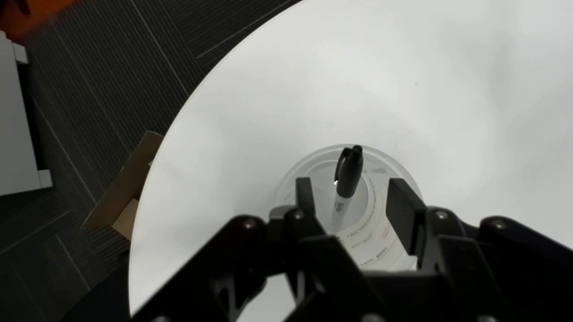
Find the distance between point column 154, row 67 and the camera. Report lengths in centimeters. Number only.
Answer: 102.2
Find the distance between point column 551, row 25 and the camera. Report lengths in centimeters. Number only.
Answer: 28.6
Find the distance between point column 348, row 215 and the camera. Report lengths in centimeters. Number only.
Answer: 28.4
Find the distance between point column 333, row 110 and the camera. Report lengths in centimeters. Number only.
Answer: 30.5
